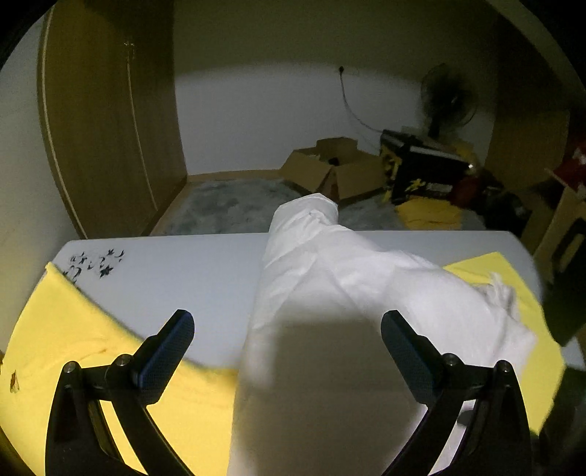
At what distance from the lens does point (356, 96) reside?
1.224 meters

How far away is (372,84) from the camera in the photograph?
3.801ft

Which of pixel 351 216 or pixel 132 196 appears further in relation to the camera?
pixel 351 216

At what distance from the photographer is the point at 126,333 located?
9.10 inches

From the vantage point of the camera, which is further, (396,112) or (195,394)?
(396,112)

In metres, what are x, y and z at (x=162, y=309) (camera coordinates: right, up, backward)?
(-0.185, -0.091, -0.284)

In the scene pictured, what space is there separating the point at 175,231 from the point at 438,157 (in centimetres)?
156.9

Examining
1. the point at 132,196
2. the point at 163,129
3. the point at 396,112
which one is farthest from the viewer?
the point at 396,112

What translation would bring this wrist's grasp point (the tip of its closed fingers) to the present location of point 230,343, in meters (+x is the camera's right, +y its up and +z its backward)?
(-0.072, -0.083, -0.123)

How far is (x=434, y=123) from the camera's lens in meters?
1.159

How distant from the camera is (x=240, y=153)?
4.741 ft

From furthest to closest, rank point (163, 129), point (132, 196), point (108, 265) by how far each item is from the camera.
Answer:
point (163, 129), point (132, 196), point (108, 265)

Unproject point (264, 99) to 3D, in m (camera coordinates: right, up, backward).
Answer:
(-0.159, 0.951, -1.223)

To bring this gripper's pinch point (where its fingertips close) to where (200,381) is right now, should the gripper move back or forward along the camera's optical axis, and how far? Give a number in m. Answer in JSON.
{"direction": "forward", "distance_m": 0.073}

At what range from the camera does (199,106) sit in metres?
1.196

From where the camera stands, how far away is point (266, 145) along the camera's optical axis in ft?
4.680

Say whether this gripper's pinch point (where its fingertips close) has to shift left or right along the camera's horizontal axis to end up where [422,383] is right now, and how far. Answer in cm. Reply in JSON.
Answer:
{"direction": "right", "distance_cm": 4.8}

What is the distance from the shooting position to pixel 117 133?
2.043ft

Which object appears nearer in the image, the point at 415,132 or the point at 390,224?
the point at 390,224

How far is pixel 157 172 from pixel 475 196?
2169 millimetres

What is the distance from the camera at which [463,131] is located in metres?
1.296

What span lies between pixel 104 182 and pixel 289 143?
1.170m

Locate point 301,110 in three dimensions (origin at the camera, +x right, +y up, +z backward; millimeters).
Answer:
(83, 901, -1282)

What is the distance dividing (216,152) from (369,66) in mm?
1232

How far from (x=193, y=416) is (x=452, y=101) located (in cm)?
174.4

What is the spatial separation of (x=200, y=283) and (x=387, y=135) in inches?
59.70

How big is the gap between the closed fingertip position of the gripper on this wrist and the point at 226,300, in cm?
19.7
